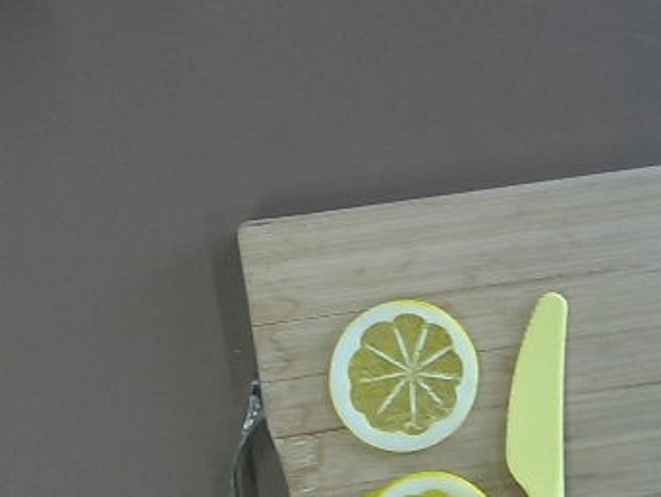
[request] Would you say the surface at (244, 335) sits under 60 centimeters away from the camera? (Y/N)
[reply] Y
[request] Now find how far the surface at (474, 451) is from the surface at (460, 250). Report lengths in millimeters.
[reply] 76 millimeters
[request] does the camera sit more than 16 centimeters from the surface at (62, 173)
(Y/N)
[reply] Y
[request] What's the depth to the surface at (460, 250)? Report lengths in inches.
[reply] 13.1 inches
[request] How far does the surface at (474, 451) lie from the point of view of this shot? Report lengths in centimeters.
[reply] 33.2 centimeters
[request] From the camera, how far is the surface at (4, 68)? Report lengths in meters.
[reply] 0.347 meters
